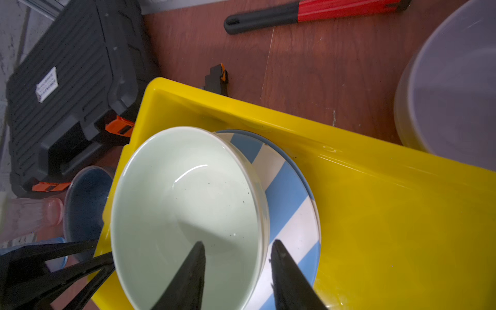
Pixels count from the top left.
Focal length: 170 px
Input: the move, not forward, that aims the claw at the black ribbed tool case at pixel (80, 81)? A rough figure will do.
Output: left by 26 centimetres and up by 6 centimetres
Input: What lateral correction lines the TCP up with the yellow plastic bin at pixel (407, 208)? A rough figure will do.
Output: right by 17 centimetres
Input: Is the target, the blue-white striped plate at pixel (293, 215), left or right of where the fingers are?
Output: right
Input: Suppose you drive the end effector forward by 3 centimetres. Would you still come up short of the yellow plastic bin?
Output: yes
Input: Along the gripper's forward direction, how far do the fingertips have left to the blue-white striped plate? A rough figure will do.
Output: roughly 7 centimetres
